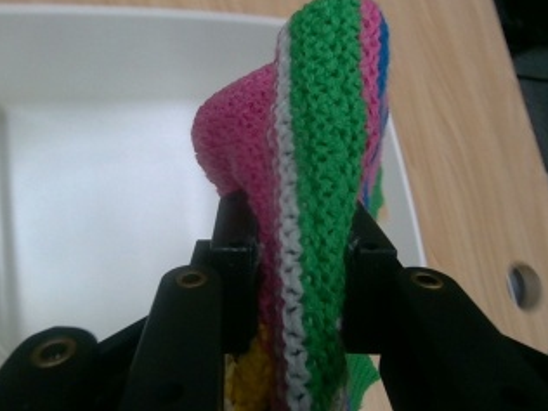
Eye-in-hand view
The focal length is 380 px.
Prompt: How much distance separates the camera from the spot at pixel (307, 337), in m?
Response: ~0.073 meters.

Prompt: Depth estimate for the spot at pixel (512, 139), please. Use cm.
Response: ~45.0 centimeters.

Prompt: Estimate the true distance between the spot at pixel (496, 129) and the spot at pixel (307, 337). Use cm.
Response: ~45.9 centimeters.

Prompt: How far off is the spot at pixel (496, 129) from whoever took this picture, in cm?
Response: ~44.4 centimeters.

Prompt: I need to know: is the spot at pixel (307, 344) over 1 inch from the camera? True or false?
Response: True.

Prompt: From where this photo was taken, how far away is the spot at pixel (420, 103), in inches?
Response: ~15.9 inches.

